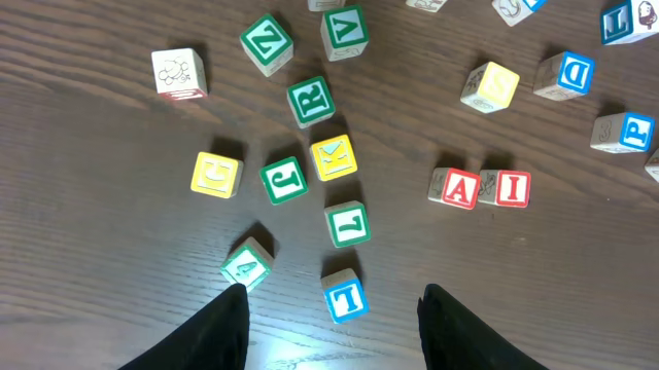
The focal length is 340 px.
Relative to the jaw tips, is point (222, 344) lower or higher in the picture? Point (222, 344) is lower in the picture.
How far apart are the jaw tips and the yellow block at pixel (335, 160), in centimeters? Around 17.3 cm to the yellow block at pixel (335, 160).
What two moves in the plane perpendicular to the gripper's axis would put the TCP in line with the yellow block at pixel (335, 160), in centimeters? The sideways and vertical offset from the gripper's axis to the yellow block at pixel (335, 160) is 0.3 cm right and 2.5 cm down.
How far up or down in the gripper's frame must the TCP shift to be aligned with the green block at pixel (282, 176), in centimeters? In the gripper frame, the vertical correction needed to align with the green block at pixel (282, 176) is 3.4 cm down.
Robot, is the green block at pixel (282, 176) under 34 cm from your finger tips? Yes
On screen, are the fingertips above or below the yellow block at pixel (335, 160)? The fingertips appear below the yellow block at pixel (335, 160) in the frame.
